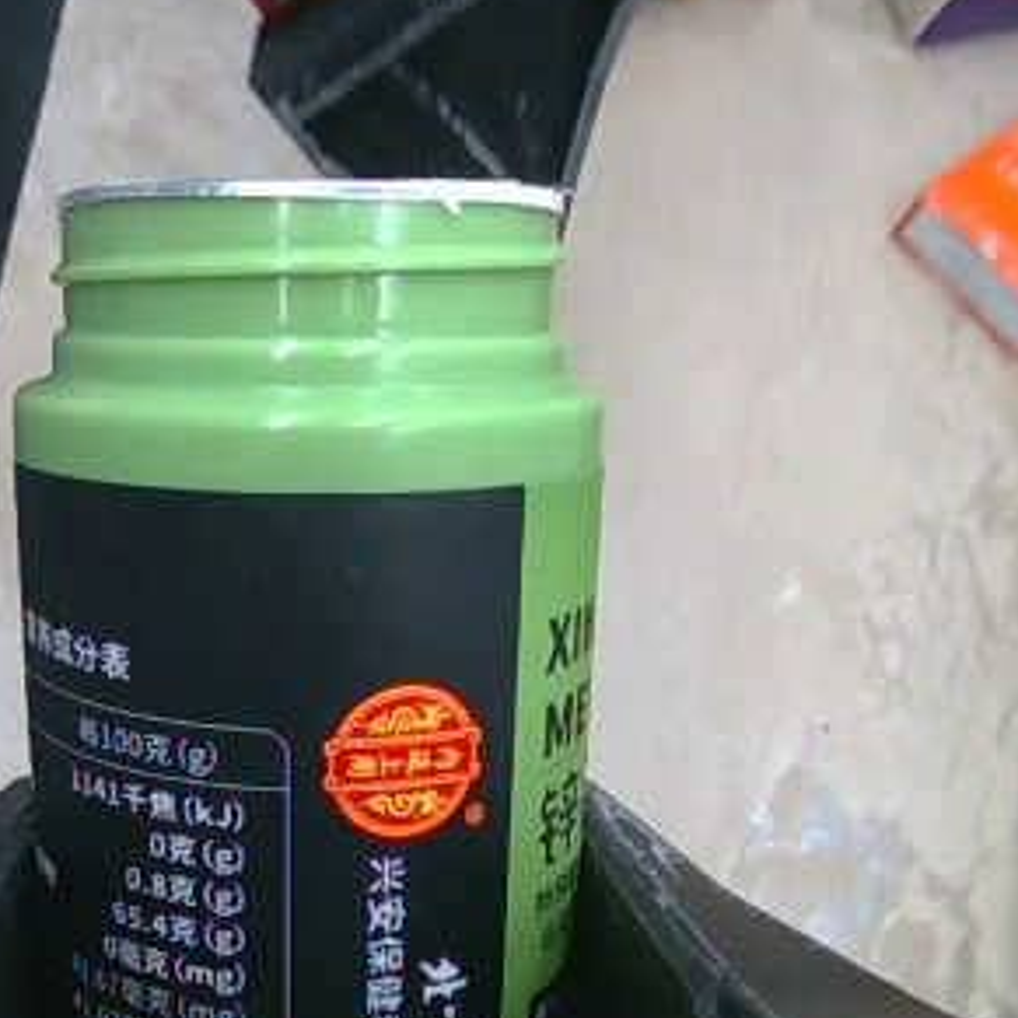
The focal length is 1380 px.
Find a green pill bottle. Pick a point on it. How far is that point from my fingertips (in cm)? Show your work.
Where the fingertips would meet: pixel (312, 809), depth ~ 14.9 cm
Green pill bottle: pixel (309, 446), depth ~ 9.4 cm
Ahead = object depth - fingertip depth = 9.4 - 14.9 = -5.5 cm
Right of the fingertips ~ 0.0 cm
Down from the fingertips ~ -3.1 cm
Straight-line distance = sqrt(ahead**2 + right**2 + down**2) = sqrt((-5.5)**2 + 0.0**2 + (-3.1)**2) = 6.3 cm
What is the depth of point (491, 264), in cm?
9.8
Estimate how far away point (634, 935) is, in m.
0.108
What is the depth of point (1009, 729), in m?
0.428
